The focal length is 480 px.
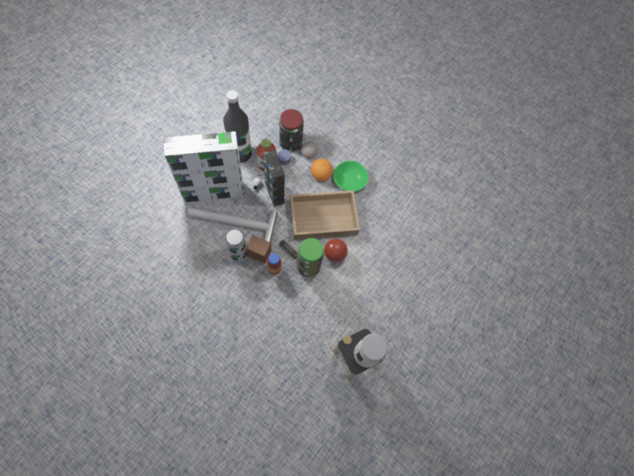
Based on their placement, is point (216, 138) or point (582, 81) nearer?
point (216, 138)

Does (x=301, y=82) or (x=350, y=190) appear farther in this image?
(x=301, y=82)

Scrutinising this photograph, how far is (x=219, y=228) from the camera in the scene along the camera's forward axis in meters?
1.50

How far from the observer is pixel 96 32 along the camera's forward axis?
5.761 ft

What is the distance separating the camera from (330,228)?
4.993 ft

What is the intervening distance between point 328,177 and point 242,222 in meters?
0.31

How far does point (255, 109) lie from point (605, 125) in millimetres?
1282

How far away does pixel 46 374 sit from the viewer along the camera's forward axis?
130.3cm

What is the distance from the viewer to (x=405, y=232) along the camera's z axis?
1.54 m

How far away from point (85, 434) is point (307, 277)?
731 millimetres

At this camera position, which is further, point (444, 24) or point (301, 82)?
point (444, 24)

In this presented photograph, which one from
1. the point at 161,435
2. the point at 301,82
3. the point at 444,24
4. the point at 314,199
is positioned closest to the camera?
the point at 161,435

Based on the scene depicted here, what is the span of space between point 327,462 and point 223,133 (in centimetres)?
92.5

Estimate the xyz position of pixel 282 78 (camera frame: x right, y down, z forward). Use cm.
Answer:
(-12.6, -58.2, 173.7)

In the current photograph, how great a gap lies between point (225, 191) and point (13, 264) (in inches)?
25.78

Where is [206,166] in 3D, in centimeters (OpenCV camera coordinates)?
(-31.1, -20.2, 134.0)

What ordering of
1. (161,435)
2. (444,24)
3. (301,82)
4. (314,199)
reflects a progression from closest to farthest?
(161,435), (314,199), (301,82), (444,24)

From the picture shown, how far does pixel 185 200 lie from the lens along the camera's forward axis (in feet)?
4.94

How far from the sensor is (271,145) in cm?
149.5

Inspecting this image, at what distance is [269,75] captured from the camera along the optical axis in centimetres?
173.7

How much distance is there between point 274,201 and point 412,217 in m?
0.45

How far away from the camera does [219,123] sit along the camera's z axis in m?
1.65

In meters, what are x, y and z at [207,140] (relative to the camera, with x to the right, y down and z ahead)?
(-0.296, -0.264, 1.287)
